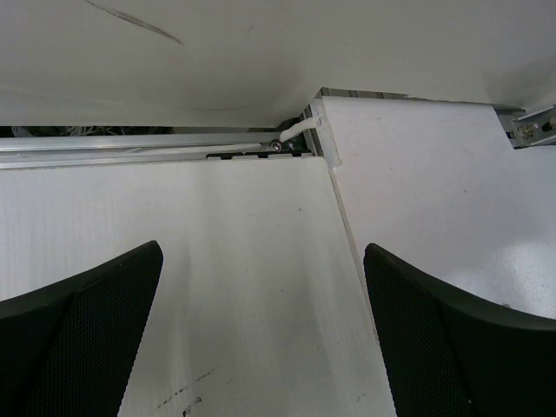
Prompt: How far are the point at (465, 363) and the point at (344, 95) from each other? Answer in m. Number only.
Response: 0.266

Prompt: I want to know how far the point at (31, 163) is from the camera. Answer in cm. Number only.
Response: 20.4

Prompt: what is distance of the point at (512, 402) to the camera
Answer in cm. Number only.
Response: 6.2

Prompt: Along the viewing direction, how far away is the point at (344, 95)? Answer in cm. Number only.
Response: 29.9

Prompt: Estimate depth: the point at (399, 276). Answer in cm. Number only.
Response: 11.1

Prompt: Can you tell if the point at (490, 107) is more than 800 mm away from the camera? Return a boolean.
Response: false

